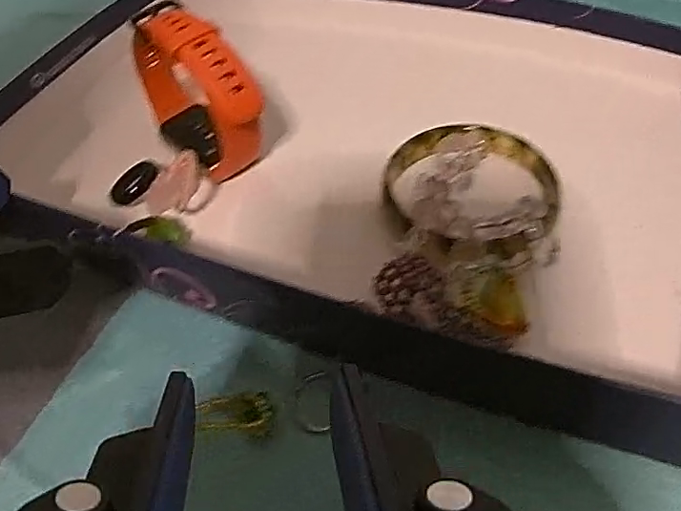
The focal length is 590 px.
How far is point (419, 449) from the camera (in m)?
0.090
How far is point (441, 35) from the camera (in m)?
0.261
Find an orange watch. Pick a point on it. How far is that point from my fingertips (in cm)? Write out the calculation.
Where the fingertips would meet: pixel (264, 405), depth: about 12.9 cm
Orange watch: pixel (220, 129), depth: about 19.0 cm
Forward = object depth - fingertip depth = 19.0 - 12.9 = 6.1 cm
Right of the fingertips: about -1.4 cm
Down from the fingertips: about -7.4 cm
Distance = sqrt(forward^2 + right^2 + down^2) = sqrt(6.1^2 + (-1.4)^2 + (-7.4)^2) = 9.7 cm
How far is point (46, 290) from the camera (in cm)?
13.9
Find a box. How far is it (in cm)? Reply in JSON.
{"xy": [634, 357], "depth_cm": 14.0}
